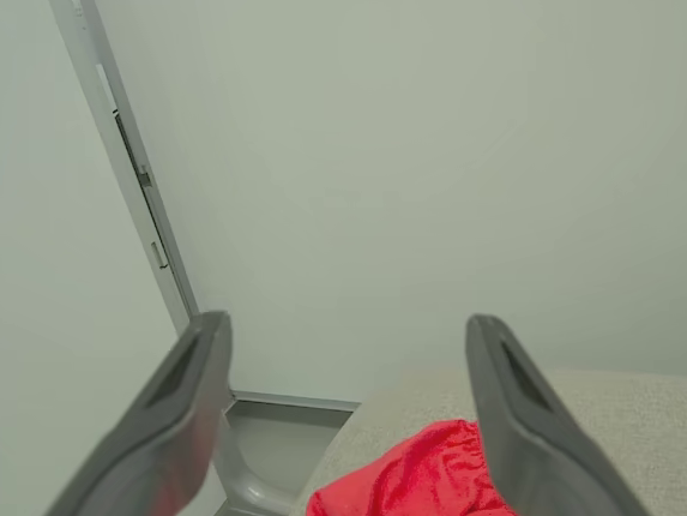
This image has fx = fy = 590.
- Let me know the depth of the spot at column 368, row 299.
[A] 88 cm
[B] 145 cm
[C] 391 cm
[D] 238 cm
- A
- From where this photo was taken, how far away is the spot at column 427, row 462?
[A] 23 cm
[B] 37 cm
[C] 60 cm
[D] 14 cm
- B
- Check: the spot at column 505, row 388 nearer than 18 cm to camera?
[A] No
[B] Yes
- B
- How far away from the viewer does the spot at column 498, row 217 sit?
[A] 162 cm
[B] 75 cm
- B
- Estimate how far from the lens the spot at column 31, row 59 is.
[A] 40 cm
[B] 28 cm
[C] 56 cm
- C
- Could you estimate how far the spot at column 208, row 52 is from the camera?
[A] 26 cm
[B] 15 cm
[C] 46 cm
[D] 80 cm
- D
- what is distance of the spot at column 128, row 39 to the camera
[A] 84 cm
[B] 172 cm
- A
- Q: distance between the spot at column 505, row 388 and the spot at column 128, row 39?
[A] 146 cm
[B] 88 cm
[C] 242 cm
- B
